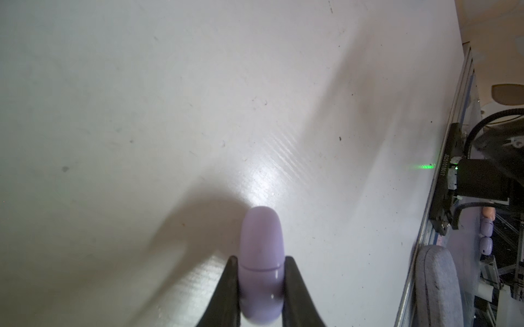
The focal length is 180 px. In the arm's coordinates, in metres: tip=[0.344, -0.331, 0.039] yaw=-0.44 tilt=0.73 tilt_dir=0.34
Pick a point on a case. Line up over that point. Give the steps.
Case: at (261, 232)
Where the gripper would land: (239, 250)
Gap right in the picture ≈ -0.007 m, after correcting for the viewing angle (in raw pixels, the point is right of the landing spot)
Gap up in the picture ≈ 0.022 m
Picture right, in the arm's axes = (cos(yaw), sin(yaw)) = (cos(-0.44), sin(-0.44)) = (0.905, -0.426)
Picture up, in the arm's axes = (-sin(yaw), cos(yaw)) = (0.426, 0.905)
Move = gap right × picture right + gap up × picture up = -0.007 × (0.905, -0.426) + 0.022 × (0.426, 0.905) = (0.003, 0.023) m
Goal = tip + move = (0.344, -0.331) + (0.003, 0.023) = (0.347, -0.308) m
Length of the move = √(0.003² + 0.023²) = 0.023 m
Lined up already (within 0.02 m)? 0.023 ≥ 0.02, so no
